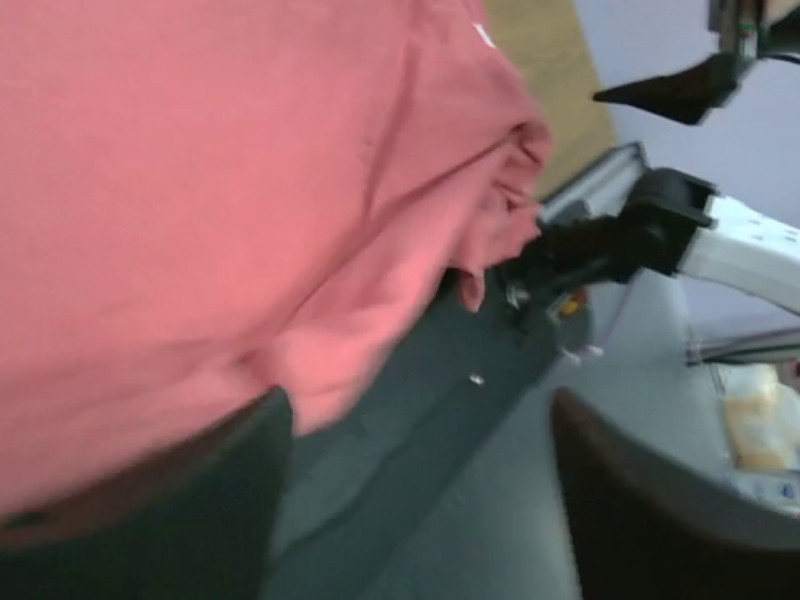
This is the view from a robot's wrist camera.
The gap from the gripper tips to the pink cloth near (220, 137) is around 10.0 inches.
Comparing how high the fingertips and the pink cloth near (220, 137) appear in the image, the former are lower.
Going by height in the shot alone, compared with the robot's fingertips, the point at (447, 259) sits higher.
